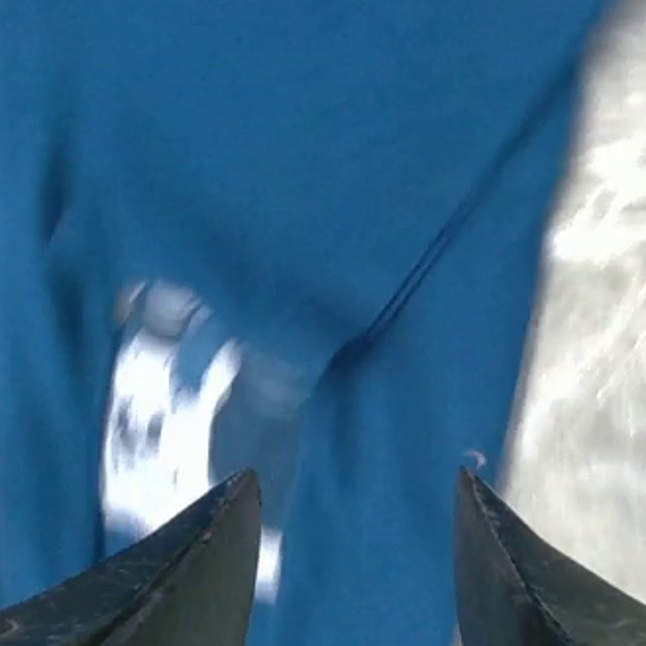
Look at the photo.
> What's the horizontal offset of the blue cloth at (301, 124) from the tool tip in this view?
I'd say 21 mm to the left.
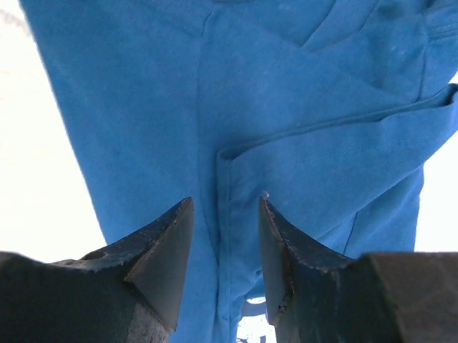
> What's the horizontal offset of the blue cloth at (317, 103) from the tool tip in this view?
I'd say 55 mm to the right.
